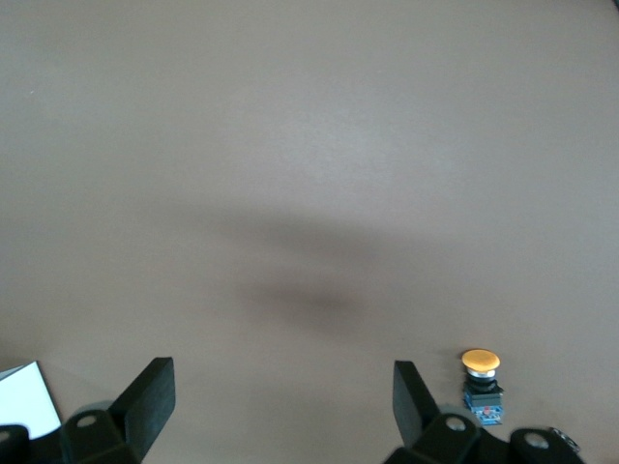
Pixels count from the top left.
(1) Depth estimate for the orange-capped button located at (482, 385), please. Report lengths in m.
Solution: Approx. 0.420m
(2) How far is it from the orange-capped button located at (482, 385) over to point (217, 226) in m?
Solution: Approx. 0.354m
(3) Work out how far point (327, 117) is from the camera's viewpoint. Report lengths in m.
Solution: Approx. 0.415m
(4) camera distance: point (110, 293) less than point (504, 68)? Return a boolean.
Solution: False
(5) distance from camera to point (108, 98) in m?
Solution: Approx. 0.429m
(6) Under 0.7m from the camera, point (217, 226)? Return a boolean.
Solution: True
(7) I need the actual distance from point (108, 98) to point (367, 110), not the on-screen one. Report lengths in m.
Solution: Approx. 0.297m
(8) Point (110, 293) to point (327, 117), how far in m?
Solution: Approx. 0.338m
